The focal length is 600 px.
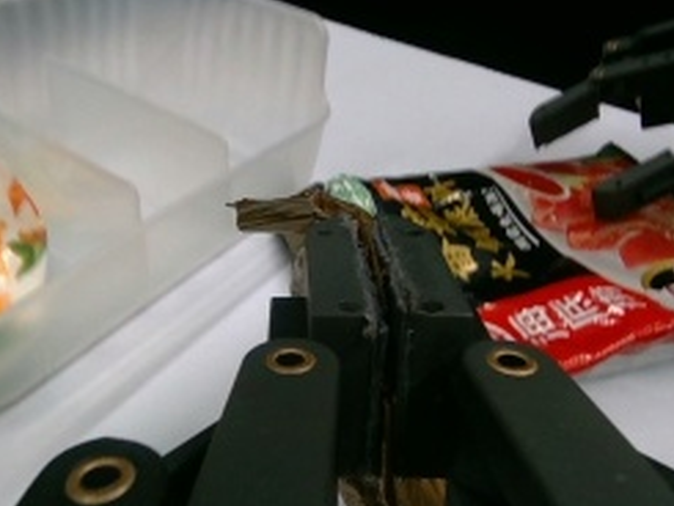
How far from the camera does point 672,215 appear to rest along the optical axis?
1.004ft

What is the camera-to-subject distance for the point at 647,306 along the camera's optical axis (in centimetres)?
25.6

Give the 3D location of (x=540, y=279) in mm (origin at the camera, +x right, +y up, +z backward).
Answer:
(91, -11, -274)

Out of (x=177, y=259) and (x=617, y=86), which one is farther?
(x=617, y=86)

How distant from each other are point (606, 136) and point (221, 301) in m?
0.336

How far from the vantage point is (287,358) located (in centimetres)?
7.3

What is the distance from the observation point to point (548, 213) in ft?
1.008

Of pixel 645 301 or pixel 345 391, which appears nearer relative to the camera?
pixel 345 391

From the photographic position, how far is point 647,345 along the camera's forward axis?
0.809 feet

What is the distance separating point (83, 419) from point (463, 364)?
183 mm

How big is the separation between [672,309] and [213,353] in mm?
194

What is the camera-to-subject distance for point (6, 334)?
7.34 inches

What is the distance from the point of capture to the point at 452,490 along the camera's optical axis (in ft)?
0.264

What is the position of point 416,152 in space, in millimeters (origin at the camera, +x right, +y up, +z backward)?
(53, 67, -398)

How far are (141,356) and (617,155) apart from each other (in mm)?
295

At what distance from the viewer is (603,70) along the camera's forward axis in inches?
12.85

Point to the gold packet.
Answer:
(287,207)
